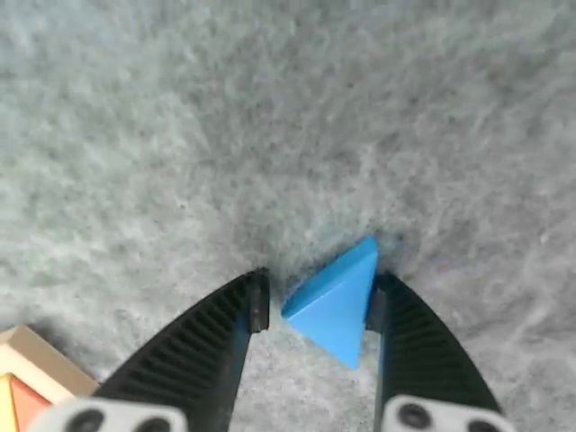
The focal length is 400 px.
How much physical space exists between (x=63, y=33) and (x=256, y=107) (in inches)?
1.60

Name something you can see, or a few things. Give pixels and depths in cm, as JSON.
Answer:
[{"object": "blue triangle", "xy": [335, 301], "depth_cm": 11.1}]

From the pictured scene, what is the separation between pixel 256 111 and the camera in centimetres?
8.9

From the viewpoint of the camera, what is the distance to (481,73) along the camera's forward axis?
3.34 inches

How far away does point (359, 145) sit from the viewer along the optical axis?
9.3 cm

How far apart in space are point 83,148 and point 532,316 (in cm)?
12.8

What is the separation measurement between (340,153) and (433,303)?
0.179 feet

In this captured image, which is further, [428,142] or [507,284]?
[507,284]

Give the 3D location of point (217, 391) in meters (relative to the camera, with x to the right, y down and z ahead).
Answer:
(-0.016, 0.036, 0.083)

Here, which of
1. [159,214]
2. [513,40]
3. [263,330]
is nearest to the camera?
[513,40]

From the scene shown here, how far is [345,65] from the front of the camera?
0.084 metres

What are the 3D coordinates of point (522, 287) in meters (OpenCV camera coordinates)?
(0.063, 0.020, 0.113)

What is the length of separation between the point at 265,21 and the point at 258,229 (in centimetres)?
4.9

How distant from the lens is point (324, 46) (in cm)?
8.3

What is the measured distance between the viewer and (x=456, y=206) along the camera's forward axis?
0.330 feet

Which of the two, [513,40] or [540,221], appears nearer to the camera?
[513,40]

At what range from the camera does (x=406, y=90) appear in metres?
0.087

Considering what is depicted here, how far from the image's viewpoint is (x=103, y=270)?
0.111 meters
